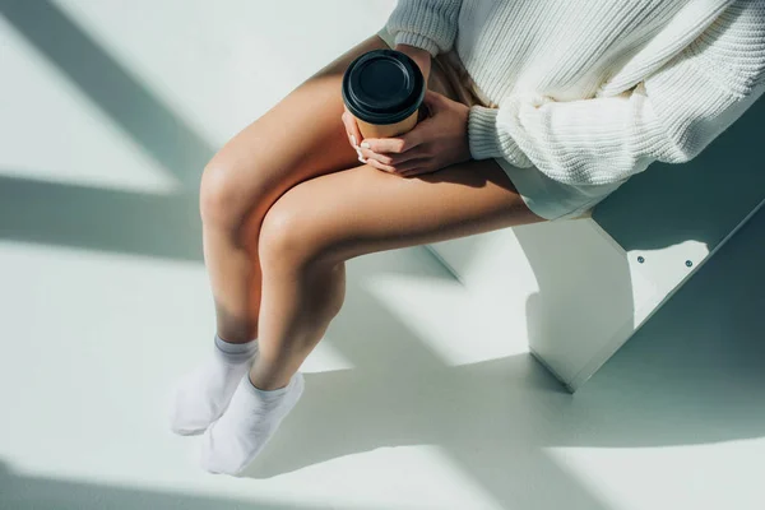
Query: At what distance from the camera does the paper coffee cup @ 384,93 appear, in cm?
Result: 127.5 centimeters
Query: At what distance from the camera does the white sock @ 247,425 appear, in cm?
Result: 154.9 centimeters
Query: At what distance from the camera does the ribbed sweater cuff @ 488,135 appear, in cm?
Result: 135.2 centimeters
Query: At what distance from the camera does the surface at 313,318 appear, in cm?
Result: 143.4 centimeters
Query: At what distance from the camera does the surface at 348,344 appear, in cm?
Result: 175.7 centimeters
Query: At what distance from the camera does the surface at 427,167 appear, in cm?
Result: 135.9 centimeters
